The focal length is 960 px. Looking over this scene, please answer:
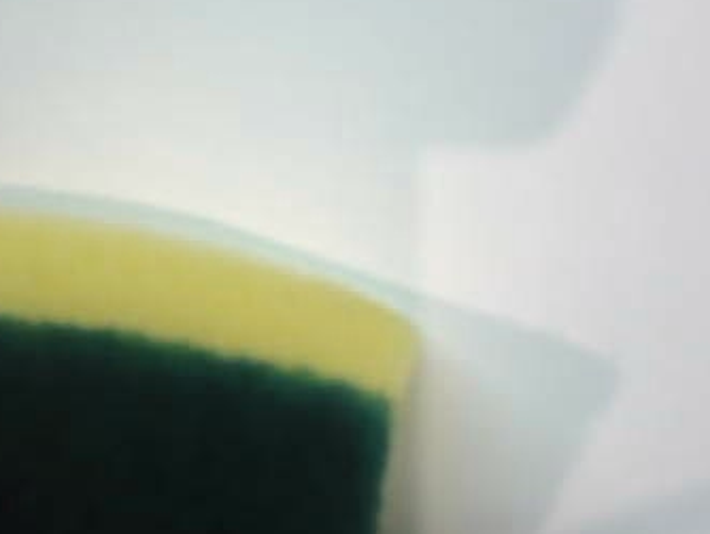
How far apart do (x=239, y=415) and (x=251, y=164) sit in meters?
0.024

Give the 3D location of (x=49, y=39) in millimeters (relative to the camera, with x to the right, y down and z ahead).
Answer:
(-29, -22, 92)

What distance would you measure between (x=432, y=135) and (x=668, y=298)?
2.3 cm

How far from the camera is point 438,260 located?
0.274 ft

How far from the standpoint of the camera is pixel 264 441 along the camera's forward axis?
76mm

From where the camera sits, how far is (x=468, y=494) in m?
0.085

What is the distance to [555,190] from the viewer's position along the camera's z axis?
0.264 feet

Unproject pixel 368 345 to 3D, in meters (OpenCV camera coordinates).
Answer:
(0.001, 0.007, 0.082)

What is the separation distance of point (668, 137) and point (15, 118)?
0.060 m

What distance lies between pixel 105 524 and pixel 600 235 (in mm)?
47

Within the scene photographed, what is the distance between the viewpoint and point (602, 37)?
0.078 m

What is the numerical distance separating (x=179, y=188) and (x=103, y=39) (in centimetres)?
1.6

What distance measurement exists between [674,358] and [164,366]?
41 millimetres

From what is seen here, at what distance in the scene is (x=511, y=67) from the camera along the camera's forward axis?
0.264ft

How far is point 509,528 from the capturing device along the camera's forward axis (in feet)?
0.275

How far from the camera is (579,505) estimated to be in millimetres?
82

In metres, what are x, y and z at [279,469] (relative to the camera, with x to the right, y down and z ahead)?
(-0.006, 0.016, 0.077)

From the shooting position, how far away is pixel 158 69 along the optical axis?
8.9 centimetres
